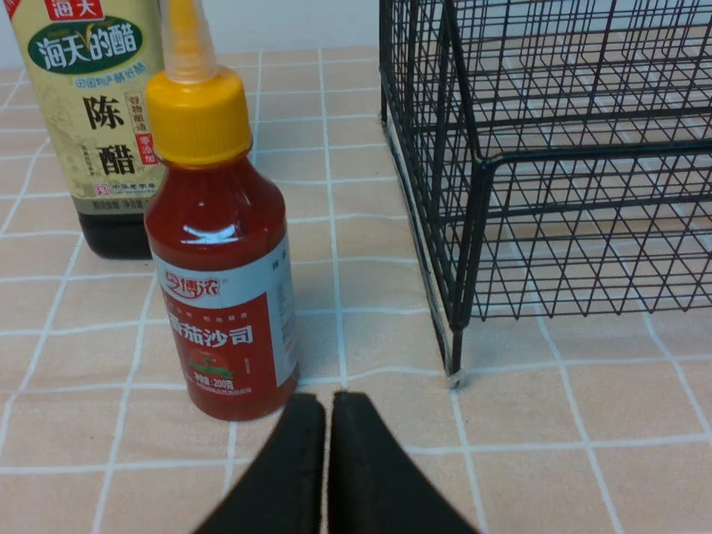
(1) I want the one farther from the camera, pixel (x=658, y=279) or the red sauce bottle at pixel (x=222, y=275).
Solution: pixel (x=658, y=279)
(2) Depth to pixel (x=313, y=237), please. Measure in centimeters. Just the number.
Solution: 38
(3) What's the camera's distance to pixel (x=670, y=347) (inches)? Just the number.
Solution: 12
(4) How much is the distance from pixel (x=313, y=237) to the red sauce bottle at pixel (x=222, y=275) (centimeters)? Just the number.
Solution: 15
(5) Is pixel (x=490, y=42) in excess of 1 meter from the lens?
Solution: No
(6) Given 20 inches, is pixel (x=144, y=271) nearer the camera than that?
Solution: Yes
